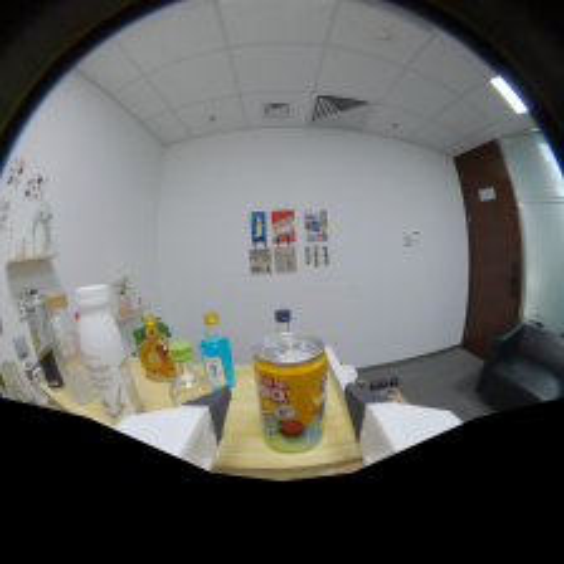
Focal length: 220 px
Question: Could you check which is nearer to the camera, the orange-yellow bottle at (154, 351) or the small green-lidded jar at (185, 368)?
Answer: small green-lidded jar

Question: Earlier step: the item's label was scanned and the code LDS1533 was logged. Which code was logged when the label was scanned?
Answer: LDS1533

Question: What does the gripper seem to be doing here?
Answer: It seems to be reaching for or picking up a drink can from a table.

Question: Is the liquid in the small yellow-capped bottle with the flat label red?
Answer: Blue

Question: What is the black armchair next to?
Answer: The brown door

